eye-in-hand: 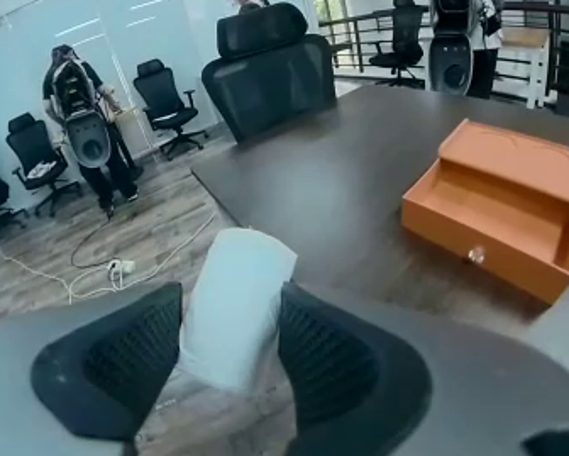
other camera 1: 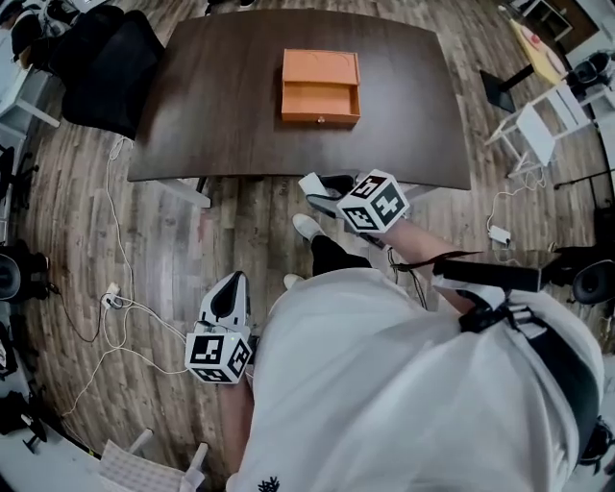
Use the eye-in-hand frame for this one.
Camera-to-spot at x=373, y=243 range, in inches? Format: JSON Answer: {"estimate_in": 15}
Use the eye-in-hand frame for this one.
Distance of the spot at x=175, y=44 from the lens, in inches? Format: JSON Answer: {"estimate_in": 98}
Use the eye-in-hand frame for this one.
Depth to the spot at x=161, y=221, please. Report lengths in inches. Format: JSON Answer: {"estimate_in": 72}
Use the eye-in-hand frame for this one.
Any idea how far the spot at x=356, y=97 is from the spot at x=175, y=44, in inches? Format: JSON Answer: {"estimate_in": 116}
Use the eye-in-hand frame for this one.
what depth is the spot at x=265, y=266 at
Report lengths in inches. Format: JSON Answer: {"estimate_in": 5}
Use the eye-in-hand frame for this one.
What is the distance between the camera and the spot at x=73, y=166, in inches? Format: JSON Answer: {"estimate_in": 93}
